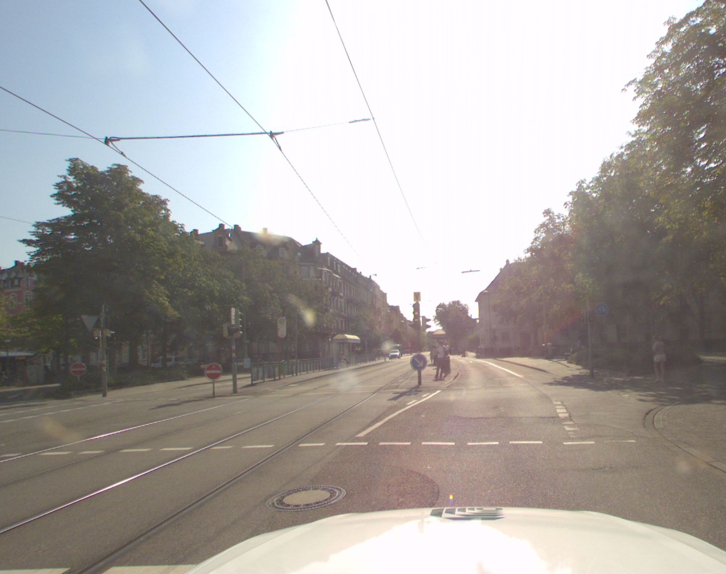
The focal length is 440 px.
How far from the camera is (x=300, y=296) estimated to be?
168ft

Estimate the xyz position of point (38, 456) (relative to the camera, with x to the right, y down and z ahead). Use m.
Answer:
(-5.14, 2.80, 8.34)

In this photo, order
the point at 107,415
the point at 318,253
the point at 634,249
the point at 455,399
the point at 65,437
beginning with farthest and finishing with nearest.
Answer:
1. the point at 318,253
2. the point at 634,249
3. the point at 107,415
4. the point at 455,399
5. the point at 65,437

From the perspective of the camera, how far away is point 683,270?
68.5ft

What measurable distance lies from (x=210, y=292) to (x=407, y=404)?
28.4m

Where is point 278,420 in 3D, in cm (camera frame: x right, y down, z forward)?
(-182, 300, 1044)

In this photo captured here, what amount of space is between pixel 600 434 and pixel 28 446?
34.3ft

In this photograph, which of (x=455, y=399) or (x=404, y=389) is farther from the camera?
(x=404, y=389)

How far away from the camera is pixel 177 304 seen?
3739 centimetres

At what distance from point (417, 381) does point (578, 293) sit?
40.6ft

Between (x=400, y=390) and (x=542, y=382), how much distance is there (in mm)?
5973

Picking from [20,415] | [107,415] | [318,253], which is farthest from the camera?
[318,253]

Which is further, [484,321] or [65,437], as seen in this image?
[484,321]

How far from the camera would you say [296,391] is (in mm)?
18429

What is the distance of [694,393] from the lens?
10.4m

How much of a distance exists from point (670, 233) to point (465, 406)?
387 inches

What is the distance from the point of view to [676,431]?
6.22 meters

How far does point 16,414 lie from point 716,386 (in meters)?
22.5

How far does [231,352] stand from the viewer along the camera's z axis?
1888 cm

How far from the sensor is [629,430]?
669 centimetres

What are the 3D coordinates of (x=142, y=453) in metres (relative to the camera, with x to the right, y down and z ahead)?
(-3.39, 2.66, 7.75)

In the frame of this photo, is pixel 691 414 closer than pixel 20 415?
Yes

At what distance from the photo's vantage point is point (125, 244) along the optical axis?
3081cm
